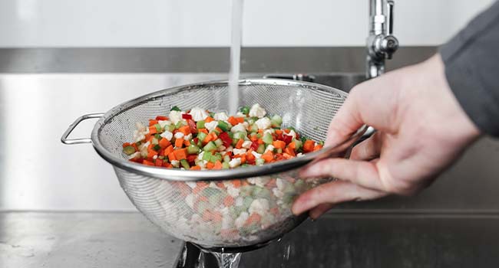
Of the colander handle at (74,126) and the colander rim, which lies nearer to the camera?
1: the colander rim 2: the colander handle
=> 1
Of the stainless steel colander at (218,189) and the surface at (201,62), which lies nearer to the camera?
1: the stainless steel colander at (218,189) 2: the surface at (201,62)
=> 1
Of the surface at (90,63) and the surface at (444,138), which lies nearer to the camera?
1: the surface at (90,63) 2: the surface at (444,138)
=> 2
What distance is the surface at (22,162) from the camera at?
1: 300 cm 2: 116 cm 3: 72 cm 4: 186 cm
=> 2
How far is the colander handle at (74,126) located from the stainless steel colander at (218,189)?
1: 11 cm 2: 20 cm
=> 2
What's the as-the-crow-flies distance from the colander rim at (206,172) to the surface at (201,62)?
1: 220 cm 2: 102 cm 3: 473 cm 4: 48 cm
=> 4
